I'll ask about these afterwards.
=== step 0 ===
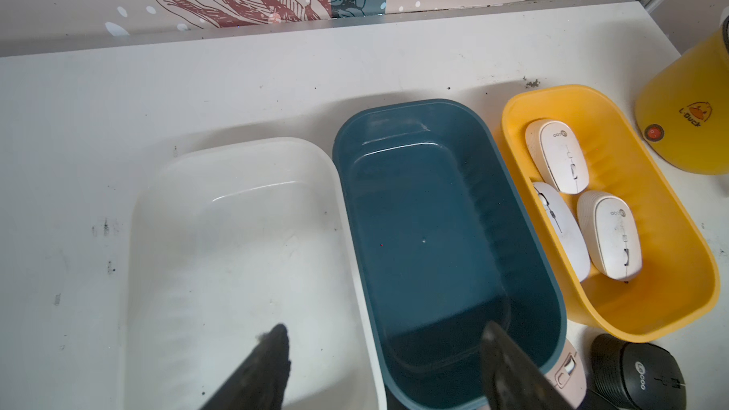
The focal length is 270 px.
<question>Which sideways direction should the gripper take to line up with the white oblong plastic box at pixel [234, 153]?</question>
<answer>Left.</answer>
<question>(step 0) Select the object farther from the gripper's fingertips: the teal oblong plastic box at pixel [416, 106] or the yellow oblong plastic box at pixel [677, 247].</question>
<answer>The yellow oblong plastic box.</answer>
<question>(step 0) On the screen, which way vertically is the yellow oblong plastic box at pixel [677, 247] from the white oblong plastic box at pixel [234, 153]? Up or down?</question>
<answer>Down.</answer>
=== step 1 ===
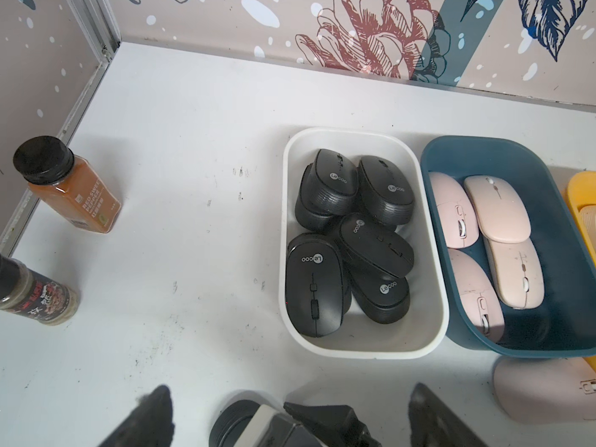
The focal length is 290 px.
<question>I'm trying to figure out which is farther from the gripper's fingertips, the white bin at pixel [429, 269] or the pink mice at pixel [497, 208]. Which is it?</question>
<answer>The pink mice.</answer>
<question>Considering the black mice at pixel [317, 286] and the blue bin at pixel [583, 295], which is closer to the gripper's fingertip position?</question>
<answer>The black mice.</answer>
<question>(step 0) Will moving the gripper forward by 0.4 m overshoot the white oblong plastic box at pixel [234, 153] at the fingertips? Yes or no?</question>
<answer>Yes.</answer>
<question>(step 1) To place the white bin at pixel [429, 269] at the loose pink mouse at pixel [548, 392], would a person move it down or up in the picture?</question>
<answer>Down.</answer>
